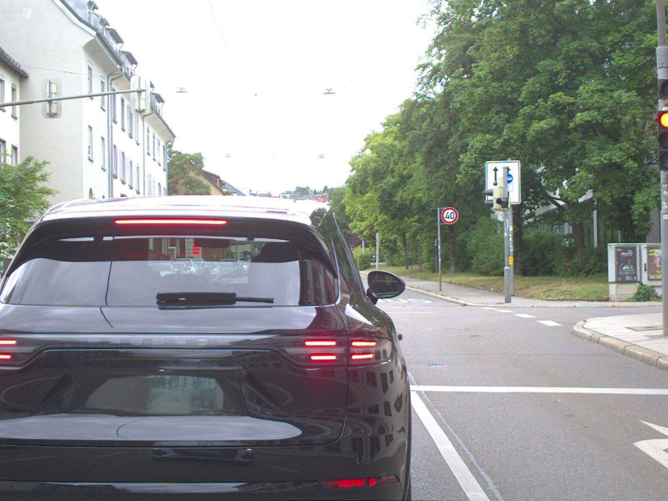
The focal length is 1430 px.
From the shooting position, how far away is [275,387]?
17.5ft

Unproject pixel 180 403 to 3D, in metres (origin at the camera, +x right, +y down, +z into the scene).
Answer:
(-0.57, 0.56, 5.27)

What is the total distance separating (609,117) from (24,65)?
33.4 metres

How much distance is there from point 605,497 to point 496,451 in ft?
5.75

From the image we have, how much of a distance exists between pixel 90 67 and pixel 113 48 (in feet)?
9.52

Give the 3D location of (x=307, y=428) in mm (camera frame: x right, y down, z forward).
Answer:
(-98, 659, 5318)

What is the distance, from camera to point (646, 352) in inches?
704

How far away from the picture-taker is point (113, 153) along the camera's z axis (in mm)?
73904

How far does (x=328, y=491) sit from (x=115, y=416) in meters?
0.84

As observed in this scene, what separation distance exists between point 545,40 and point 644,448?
3331 cm

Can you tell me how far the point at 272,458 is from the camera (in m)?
5.33

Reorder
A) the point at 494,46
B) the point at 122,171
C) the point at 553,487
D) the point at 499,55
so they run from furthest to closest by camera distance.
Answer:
the point at 122,171
the point at 494,46
the point at 499,55
the point at 553,487

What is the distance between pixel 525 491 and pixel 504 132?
127ft

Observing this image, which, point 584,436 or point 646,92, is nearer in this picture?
point 584,436

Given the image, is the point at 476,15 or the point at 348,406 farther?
the point at 476,15

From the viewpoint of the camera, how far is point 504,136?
4353cm

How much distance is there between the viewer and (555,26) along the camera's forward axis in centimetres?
4395

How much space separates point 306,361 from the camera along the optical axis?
540 cm

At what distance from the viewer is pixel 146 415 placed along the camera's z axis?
17.5 feet

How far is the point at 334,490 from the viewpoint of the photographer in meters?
5.32

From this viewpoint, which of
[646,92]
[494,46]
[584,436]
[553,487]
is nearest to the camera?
[553,487]

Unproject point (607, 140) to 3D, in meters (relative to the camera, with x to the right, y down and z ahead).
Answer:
(7.88, -3.17, 41.27)
